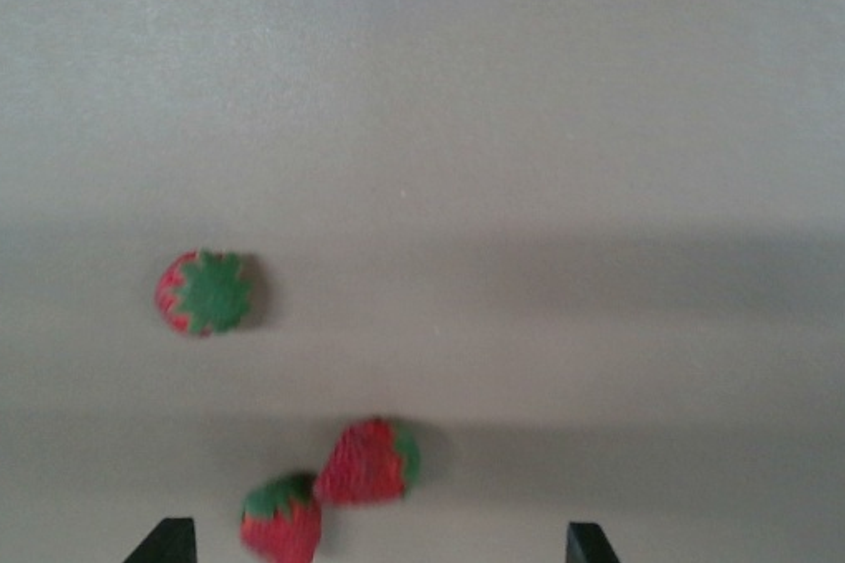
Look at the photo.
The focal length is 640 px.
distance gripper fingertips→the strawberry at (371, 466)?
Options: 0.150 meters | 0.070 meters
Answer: 0.070 meters
